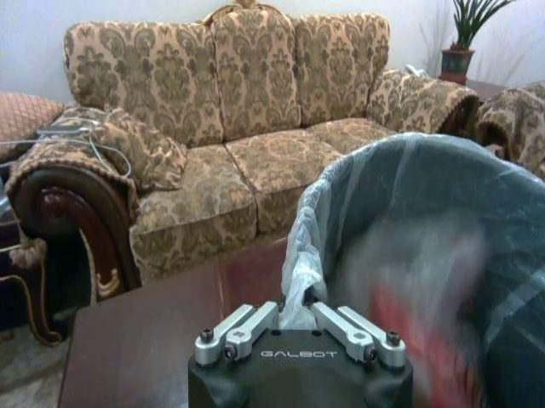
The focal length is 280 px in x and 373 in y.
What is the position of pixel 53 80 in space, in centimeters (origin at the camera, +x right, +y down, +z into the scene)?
(-127.8, -53.8, 158.5)

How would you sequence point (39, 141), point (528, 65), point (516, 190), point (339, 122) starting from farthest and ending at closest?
point (528, 65) → point (339, 122) → point (39, 141) → point (516, 190)

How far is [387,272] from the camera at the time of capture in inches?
11.12

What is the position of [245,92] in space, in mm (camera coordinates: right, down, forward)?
(-183, -523, 1706)

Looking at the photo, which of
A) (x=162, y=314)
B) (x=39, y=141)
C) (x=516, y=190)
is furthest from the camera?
(x=39, y=141)

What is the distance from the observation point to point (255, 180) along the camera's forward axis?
132.2 centimetres

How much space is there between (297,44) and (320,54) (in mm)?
164

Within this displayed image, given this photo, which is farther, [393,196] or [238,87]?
[238,87]

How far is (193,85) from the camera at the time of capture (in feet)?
5.21

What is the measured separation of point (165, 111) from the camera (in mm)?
1541

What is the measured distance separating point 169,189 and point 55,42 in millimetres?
1031

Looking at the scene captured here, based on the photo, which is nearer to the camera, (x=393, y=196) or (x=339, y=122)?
(x=393, y=196)

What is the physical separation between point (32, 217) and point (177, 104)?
81.4 cm

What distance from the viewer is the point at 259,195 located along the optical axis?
1.26m

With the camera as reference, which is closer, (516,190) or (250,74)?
(516,190)

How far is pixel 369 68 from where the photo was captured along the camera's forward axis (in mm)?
1996

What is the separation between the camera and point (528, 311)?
0.22m

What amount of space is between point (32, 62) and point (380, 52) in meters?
2.17

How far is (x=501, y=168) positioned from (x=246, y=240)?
1.11 meters

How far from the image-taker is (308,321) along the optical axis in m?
0.16

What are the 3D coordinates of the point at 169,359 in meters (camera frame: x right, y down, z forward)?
(-0.231, 0.253, 0.598)

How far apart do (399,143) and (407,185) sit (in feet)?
0.10

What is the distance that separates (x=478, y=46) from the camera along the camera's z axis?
284.2cm
